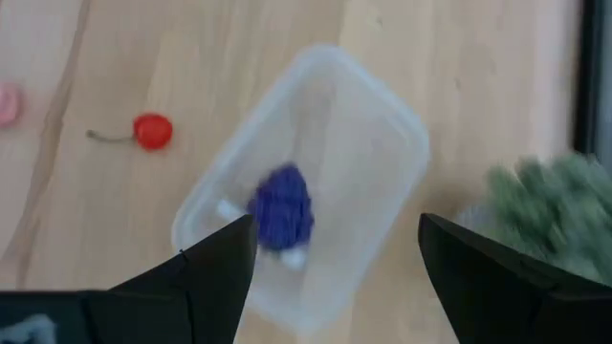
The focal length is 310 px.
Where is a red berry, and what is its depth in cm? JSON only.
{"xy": [151, 124], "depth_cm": 20.5}
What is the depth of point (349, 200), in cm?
26.9
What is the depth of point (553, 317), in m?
0.054
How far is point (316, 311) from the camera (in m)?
0.255
